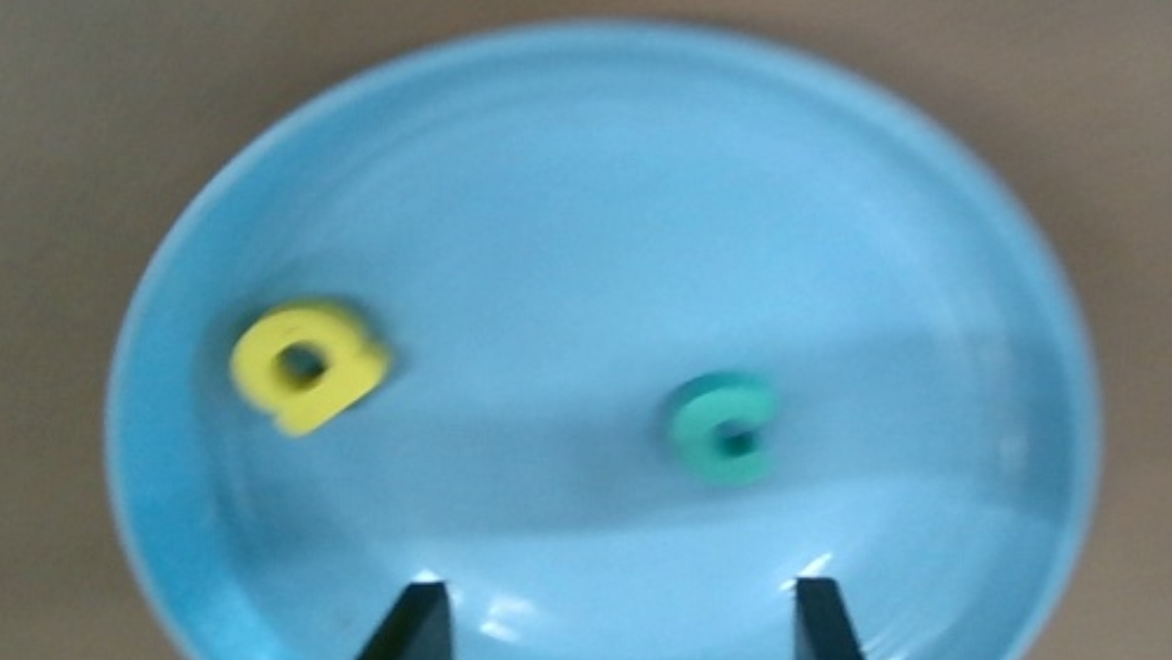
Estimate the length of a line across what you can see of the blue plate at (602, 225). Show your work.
Physical size ≈ 19.2 cm
Opposite edges: (104, 428), (1100, 428)
Apparent size = 1100 - 104 = 996 px
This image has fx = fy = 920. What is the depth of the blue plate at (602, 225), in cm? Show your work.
Distance = focal length × physical size / apparent size = 920 × 19.2 / 996 = 17.7 cm
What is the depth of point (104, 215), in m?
0.181
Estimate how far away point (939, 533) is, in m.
0.210
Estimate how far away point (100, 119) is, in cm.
17.3
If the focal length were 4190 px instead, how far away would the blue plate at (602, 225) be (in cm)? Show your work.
Distance = focal length × physical size / apparent size = 4190 × 19.2 / 996 = 80.8 cm
